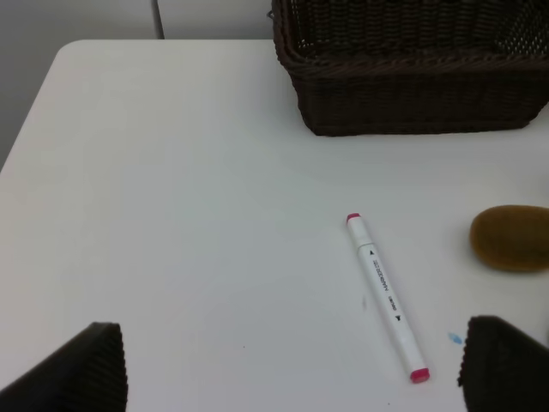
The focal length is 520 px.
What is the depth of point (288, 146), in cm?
54.5
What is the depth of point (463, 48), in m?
0.663
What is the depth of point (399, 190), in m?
0.501
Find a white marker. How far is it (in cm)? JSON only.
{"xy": [385, 296], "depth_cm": 40.4}
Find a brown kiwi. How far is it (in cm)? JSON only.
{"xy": [510, 238], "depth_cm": 42.9}
